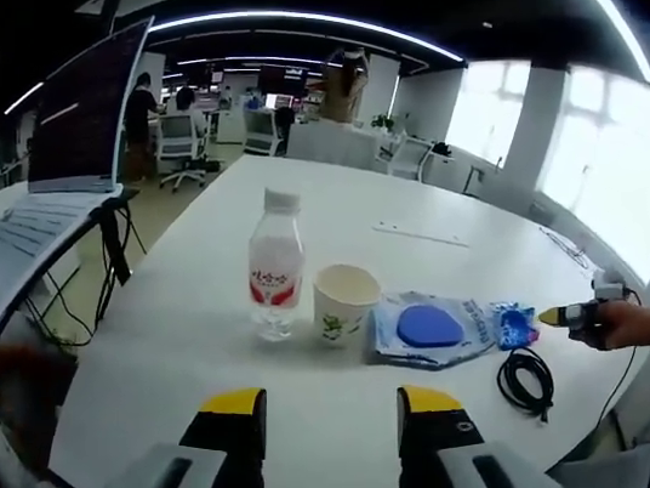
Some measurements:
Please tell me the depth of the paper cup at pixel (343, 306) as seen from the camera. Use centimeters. Roughly 25.5 cm
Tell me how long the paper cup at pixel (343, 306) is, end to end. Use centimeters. Roughly 9.5 cm
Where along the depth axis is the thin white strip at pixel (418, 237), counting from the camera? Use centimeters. Roughly 60.4 cm
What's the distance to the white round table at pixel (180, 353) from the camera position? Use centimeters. Roughly 24.6 cm
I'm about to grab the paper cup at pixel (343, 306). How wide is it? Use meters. Roughly 0.063 m
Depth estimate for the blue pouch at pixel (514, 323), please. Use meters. Roughly 0.368 m
